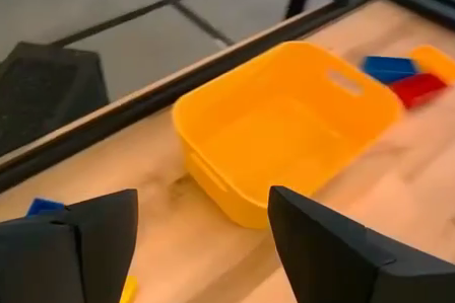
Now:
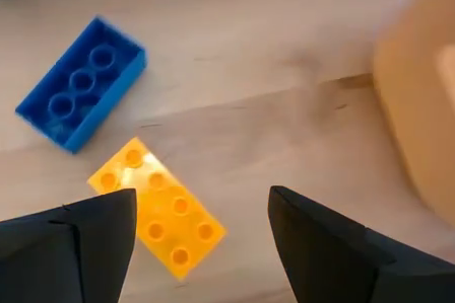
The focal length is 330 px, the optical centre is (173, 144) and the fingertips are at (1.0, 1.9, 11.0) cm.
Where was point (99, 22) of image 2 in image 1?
[37, 200]
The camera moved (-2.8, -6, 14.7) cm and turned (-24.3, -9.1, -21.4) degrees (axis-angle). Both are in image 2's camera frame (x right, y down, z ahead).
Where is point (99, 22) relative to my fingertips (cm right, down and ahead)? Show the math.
Same point in image 1: (37, 200)
Lens distortion: small
Without the rotation = (37, 200) rotated by (24.3, 9.1, 21.4) degrees = (105, 17)
Disparity in x = 105 - 99 = 6 px, too small to triangulate
Depth ~ 17.3 cm
Right of the camera = (x - centre x) * depth / focal length = (99 - 173) * 17.3 / 330 = -3.9 cm
Down from the camera = (y - centre y) * depth / focal length = (22 - 144) * 17.3 / 330 = -6.4 cm
Offset = (right, down, depth) - fingertips = (-3.9, -6.4, 17.3) - (1.0, 1.9, 11.0) = (-4.9, -8.3, 6.3) cm
Between the fingers? no
